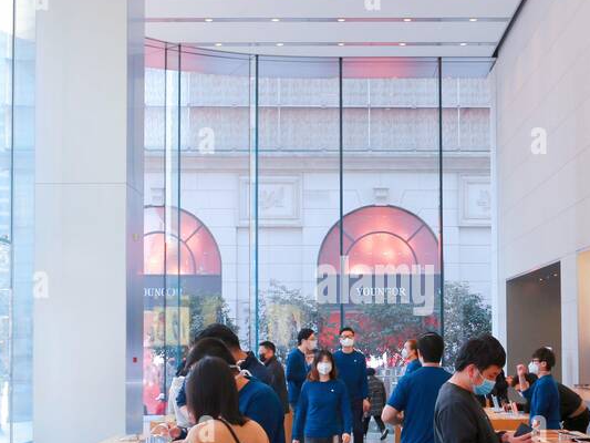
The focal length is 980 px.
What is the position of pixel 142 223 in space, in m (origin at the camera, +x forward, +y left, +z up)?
(13.08, 1.98, -0.04)

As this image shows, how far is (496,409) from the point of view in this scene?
33.3 ft

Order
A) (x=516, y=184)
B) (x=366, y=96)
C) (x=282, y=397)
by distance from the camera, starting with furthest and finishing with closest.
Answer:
1. (x=366, y=96)
2. (x=516, y=184)
3. (x=282, y=397)

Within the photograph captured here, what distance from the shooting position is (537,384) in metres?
7.88

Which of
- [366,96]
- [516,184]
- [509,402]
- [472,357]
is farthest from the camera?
[366,96]

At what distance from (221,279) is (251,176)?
6.76 ft

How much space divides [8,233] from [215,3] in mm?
5570

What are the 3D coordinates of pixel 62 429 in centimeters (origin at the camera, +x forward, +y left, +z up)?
(1211, 286, -257)

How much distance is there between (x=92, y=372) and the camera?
39.8ft

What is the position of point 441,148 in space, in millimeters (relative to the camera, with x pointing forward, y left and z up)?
(19464, -2904, 1418)

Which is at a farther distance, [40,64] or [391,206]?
[391,206]

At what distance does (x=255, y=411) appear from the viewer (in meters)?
4.28

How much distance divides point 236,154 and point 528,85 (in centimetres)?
606

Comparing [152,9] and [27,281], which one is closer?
[27,281]

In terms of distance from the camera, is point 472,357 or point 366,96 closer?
point 472,357

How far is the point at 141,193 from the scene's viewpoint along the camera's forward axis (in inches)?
522

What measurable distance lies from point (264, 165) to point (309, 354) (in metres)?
8.68

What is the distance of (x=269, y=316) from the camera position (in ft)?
61.4

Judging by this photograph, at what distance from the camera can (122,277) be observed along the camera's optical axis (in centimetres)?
1224

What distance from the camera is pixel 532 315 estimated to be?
17.3 m

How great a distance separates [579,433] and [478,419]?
337cm

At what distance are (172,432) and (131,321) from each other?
583cm

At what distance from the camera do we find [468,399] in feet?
14.2
